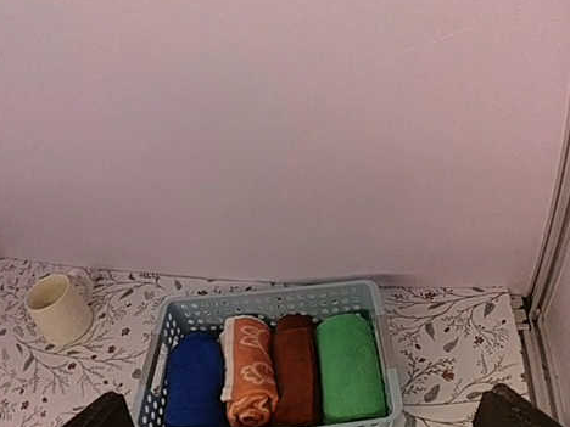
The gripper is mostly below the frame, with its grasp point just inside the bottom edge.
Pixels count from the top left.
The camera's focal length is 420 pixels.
sideways offset of the blue towel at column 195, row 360 from fingertips = 13 cm to the left
the blue towel along-axis offset from the jaw tips = 29 cm
